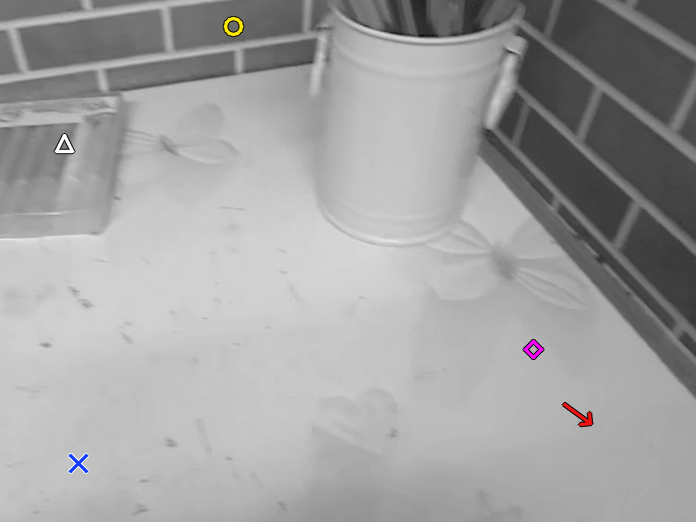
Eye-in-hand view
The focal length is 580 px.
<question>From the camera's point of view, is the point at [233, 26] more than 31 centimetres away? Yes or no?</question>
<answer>yes</answer>
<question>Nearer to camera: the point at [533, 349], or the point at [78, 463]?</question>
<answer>the point at [78, 463]</answer>
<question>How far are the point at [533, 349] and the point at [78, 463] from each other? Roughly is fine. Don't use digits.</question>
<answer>twenty-three centimetres</answer>
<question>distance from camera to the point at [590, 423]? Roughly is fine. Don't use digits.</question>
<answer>twenty-nine centimetres</answer>
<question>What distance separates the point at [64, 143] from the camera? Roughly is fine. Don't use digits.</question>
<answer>thirty-nine centimetres</answer>
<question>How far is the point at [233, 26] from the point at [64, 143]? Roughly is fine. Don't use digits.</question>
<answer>twenty-one centimetres</answer>
